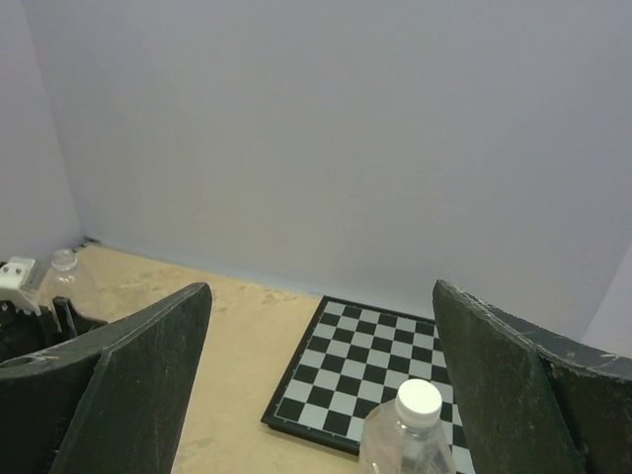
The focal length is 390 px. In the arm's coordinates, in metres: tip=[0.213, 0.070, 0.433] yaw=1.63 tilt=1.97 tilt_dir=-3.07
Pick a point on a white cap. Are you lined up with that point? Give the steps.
White cap: at (419, 398)
Going straight down, the gripper lands: below the image
Error right in the image ≈ 0.092 m
Error up in the image ≈ 0.116 m
Image right, in the arm's axes = (cos(yaw), sin(yaw)) = (cos(1.63), sin(1.63)) = (-0.059, 0.998)
Image up, in the arm's axes = (-sin(yaw), cos(yaw)) = (-0.998, -0.059)
Move = error right · image right + error up · image up = 0.092 · (-0.059, 0.998) + 0.116 · (-0.998, -0.059) = (-0.121, 0.085) m
Target = tip + move = (0.213, 0.070) + (-0.121, 0.085) = (0.092, 0.155) m
Length of the move = √((-0.121)² + 0.085²) = 0.148 m
Lined up (within 0.02 m)? 0.148 ≥ 0.02, so no
